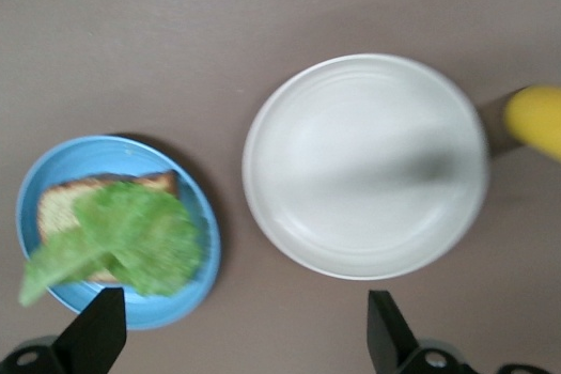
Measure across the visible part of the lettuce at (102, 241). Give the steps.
Actual size ~ 15.0 cm
Opposite edges: (39, 245), (199, 235)
Apparent size = sqrt((199 - 39)**2 + (245 - 235)**2) = 160 px
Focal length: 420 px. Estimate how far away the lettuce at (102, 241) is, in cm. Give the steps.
Distance from the camera = focal length * actual size / apparent size = 420 * 15.0 / 160 = 39.4 cm
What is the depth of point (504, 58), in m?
0.337
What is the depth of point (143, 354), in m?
0.457
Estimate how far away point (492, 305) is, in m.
0.394
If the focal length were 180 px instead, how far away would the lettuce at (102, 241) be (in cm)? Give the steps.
Distance from the camera = focal length * actual size / apparent size = 180 * 15.0 / 160 = 16.9 cm
